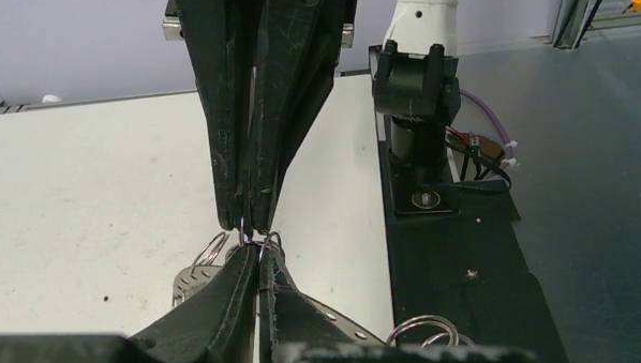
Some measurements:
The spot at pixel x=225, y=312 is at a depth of 0.09 m.
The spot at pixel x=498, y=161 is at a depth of 0.57 m.
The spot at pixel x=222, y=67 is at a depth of 0.14 m.
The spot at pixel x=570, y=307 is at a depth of 0.42 m.
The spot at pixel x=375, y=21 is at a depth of 0.79 m.
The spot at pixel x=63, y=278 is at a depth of 0.50 m.
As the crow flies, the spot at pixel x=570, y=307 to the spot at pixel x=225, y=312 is 0.41 m.
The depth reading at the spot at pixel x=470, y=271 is 0.45 m.
